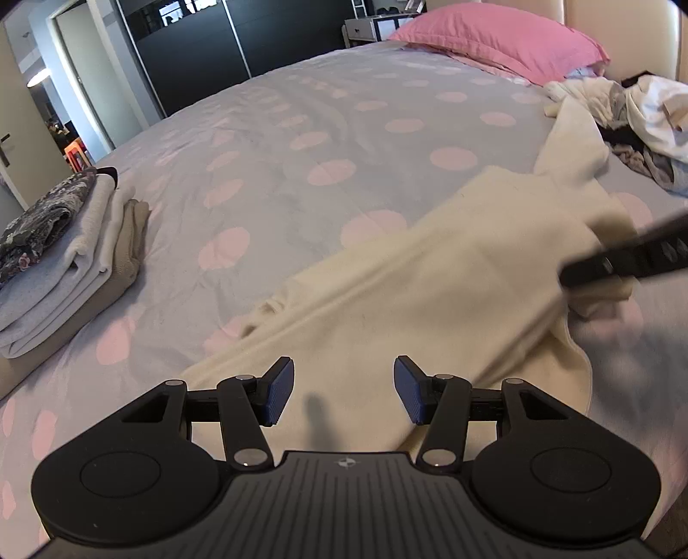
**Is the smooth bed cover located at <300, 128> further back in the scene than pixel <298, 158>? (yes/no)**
yes

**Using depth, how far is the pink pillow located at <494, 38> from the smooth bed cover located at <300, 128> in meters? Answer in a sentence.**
Taking depth into account, the pink pillow located at <494, 38> and the smooth bed cover located at <300, 128> are 0.703 meters apart.

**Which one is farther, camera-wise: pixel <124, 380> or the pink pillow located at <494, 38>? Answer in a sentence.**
Of pixel <124, 380> and the pink pillow located at <494, 38>, the camera is farther from the pink pillow located at <494, 38>.

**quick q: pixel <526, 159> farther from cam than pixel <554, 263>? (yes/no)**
yes

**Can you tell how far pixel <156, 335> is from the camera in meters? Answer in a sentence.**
The estimated depth of pixel <156, 335> from the camera is 0.308 meters.

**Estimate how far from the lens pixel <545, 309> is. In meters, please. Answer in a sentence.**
From the viewpoint of this photo, pixel <545, 309> is 0.165 meters away.

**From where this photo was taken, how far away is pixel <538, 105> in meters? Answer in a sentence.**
Judging by eye, pixel <538, 105> is 0.518 meters from the camera.

